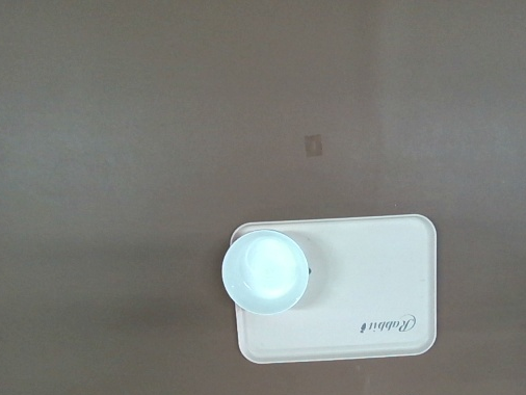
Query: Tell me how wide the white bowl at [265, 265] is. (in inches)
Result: roughly 4.7 in
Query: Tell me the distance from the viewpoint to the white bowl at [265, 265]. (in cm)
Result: roughly 59.1 cm
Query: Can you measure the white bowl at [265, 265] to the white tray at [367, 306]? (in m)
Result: roughly 0.169 m
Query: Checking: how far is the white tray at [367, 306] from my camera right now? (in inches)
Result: roughly 24.4 in
